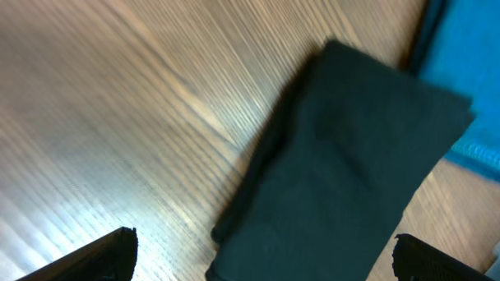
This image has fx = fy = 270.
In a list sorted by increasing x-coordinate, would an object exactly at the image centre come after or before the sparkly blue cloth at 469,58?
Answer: Before.
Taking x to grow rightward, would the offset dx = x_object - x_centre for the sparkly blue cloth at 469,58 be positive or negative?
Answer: Positive.
